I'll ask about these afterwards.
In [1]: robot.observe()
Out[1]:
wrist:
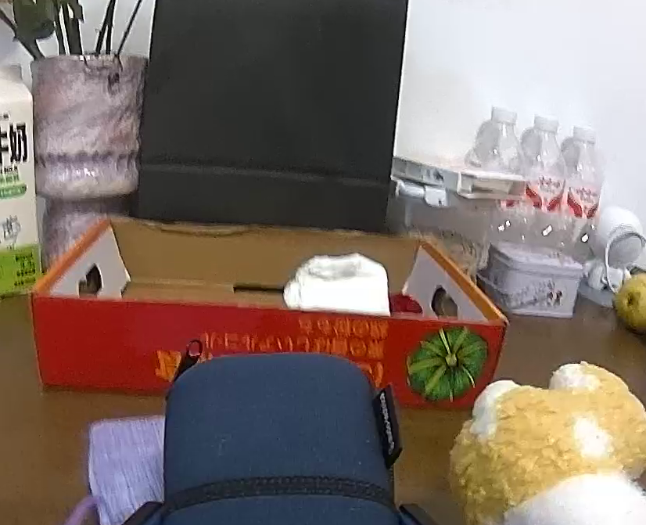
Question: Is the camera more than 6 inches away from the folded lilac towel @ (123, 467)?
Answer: yep

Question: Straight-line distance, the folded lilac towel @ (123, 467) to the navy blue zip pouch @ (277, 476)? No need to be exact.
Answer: 7 inches

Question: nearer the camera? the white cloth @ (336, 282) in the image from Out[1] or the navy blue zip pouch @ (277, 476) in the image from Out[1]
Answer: the navy blue zip pouch

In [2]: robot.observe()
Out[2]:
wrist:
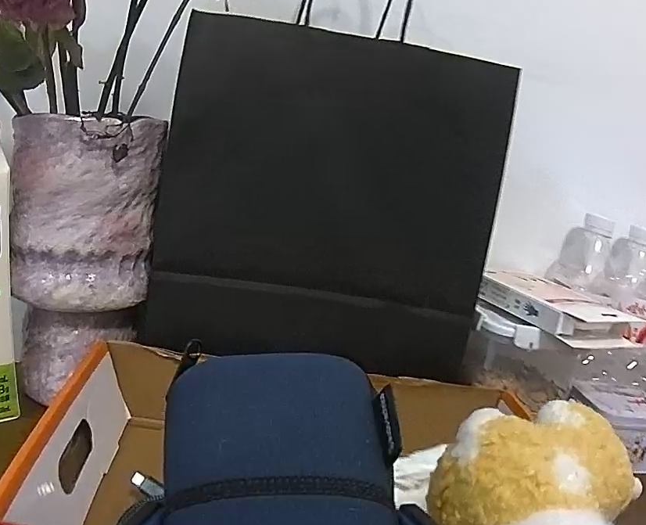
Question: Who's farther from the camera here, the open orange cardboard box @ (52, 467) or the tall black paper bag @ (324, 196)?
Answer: the tall black paper bag

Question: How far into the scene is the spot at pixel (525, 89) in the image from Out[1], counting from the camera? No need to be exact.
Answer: 28 inches

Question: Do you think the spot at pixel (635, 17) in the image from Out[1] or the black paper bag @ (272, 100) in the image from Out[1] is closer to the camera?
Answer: the black paper bag @ (272, 100) in the image from Out[1]

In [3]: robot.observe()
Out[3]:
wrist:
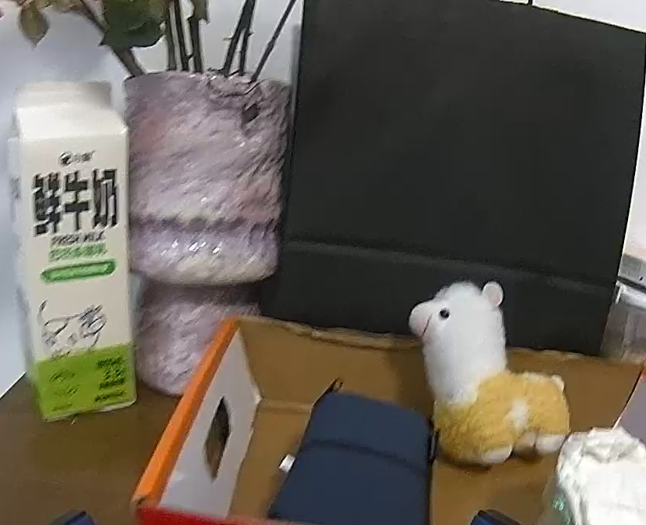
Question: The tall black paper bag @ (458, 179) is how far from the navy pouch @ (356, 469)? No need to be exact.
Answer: 9 inches

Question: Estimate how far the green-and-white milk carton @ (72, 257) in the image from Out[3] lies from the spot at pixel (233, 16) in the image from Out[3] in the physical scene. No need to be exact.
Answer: 10 inches

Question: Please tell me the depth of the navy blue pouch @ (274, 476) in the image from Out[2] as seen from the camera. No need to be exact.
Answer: 5 inches

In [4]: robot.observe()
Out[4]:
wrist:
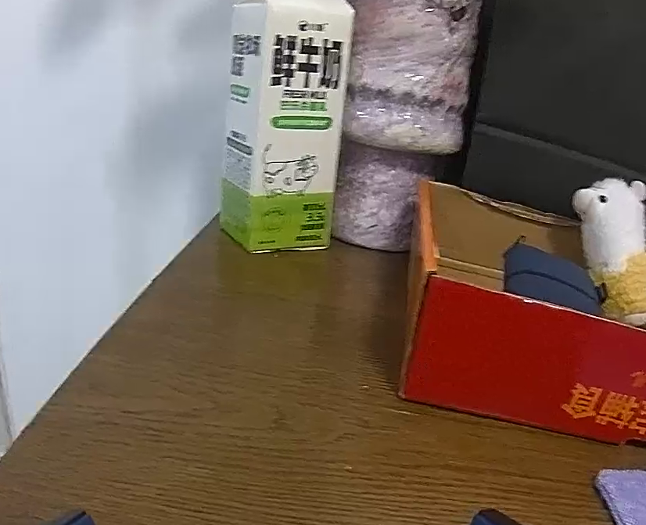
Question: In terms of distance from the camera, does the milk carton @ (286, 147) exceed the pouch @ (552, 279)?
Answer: yep

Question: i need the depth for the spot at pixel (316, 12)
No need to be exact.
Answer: 16 inches

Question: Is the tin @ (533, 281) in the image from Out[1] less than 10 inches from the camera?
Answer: nope

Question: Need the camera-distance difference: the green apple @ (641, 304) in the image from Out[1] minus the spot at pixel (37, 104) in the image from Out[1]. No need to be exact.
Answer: 4 inches

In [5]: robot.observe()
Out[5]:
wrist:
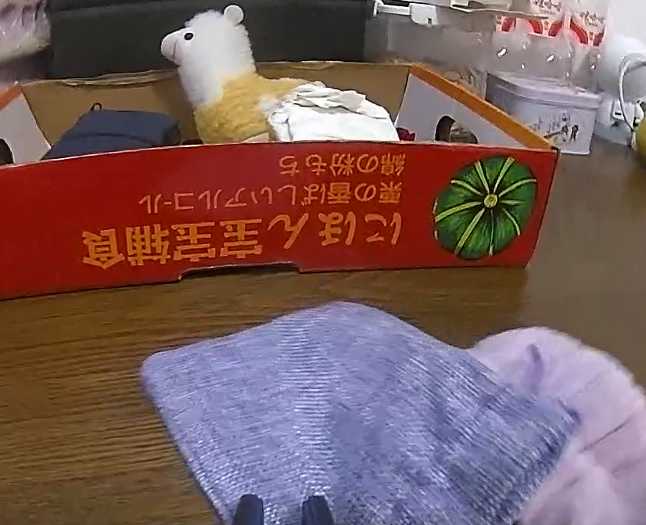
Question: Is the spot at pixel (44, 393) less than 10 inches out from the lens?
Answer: yep

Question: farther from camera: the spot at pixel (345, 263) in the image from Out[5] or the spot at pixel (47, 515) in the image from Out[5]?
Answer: the spot at pixel (345, 263) in the image from Out[5]

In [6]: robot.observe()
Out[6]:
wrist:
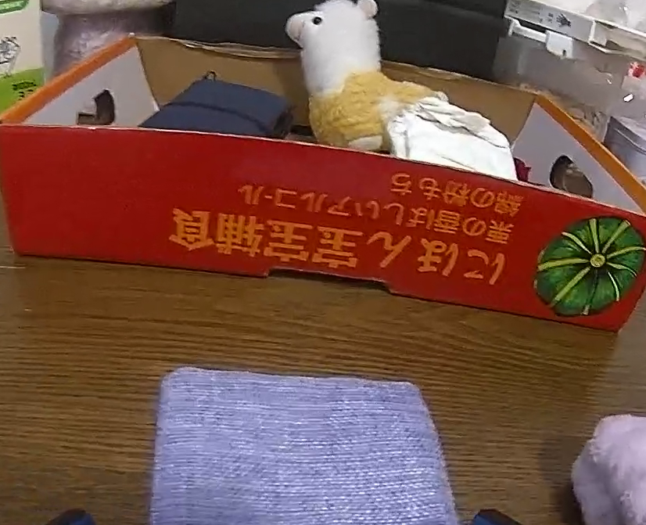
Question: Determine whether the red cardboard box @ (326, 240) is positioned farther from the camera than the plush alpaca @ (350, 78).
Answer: nope

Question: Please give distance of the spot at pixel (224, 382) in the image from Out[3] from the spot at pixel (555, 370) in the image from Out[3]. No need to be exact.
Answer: 10 inches

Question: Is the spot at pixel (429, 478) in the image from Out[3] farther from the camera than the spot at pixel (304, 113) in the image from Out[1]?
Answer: nope

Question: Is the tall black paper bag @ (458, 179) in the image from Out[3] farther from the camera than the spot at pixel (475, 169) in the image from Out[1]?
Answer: nope

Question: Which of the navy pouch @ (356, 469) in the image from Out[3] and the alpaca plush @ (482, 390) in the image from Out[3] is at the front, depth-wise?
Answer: the navy pouch

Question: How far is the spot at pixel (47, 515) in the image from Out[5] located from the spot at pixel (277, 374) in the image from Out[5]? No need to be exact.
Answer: 4 inches

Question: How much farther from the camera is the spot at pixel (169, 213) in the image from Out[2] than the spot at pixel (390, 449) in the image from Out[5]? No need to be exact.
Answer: 10 inches

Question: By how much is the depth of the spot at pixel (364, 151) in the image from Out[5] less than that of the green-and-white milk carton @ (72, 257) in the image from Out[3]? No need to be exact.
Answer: 4 inches

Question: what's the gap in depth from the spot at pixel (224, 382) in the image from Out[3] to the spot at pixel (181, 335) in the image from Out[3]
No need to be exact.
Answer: 3 inches

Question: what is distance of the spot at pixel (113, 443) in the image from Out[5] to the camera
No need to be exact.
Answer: 7 inches

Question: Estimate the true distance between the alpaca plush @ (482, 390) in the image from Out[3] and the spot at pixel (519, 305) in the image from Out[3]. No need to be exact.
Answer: 4 inches

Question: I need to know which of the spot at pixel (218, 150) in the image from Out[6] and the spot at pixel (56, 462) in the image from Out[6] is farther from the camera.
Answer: the spot at pixel (218, 150) in the image from Out[6]

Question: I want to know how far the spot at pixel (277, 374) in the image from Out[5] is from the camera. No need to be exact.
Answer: 8 inches

